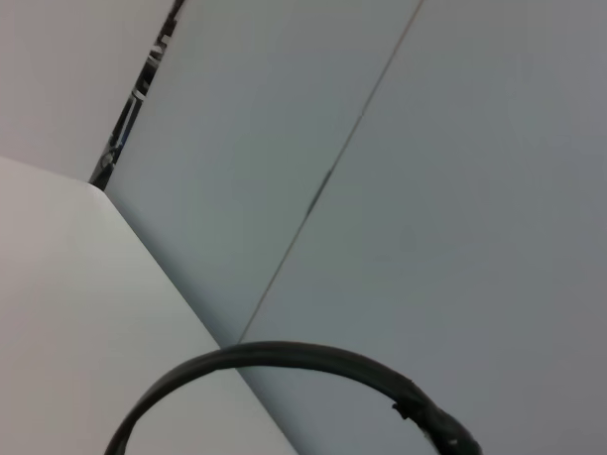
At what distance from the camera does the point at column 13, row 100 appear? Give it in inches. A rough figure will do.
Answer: Close to 29 in.
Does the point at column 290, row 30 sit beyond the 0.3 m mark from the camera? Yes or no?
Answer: yes
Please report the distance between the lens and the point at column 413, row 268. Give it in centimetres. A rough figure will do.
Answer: It's 46 cm away.
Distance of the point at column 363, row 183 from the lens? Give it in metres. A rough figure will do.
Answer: It's about 0.51 m away.
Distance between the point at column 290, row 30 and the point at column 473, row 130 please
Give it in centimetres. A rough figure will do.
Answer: Close to 26 cm.
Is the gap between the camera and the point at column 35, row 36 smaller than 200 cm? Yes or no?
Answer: yes
